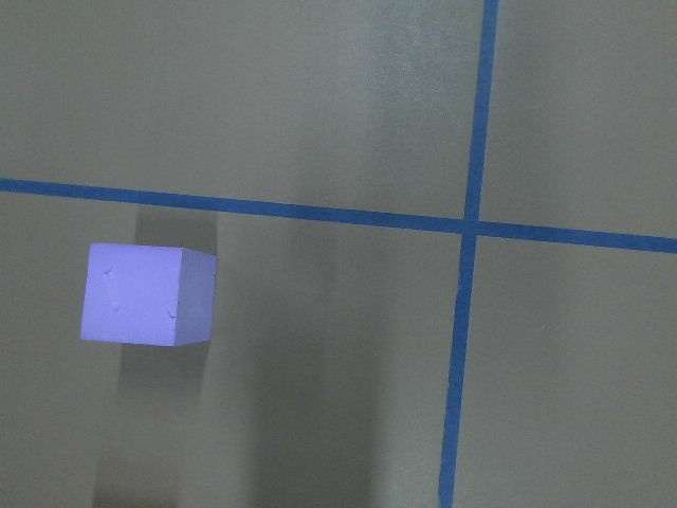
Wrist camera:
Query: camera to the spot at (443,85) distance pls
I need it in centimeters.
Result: 35.7 cm.
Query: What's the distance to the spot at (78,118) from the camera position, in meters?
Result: 0.386 m from the camera.
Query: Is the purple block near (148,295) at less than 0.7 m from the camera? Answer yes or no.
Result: Yes.
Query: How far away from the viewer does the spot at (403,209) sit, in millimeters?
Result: Its depth is about 351 mm.
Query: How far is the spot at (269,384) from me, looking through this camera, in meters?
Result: About 0.349 m.
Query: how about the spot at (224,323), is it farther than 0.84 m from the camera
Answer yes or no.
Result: No.
